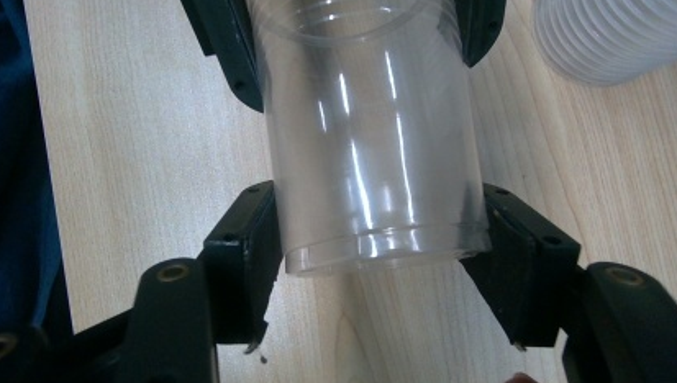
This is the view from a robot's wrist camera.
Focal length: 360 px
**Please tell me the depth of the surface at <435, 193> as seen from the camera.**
It's 8.0 cm away.

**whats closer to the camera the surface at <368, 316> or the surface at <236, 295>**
The surface at <236, 295> is closer.

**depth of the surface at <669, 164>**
Depth: 18.5 cm.

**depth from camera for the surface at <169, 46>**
Roughly 17.6 cm.

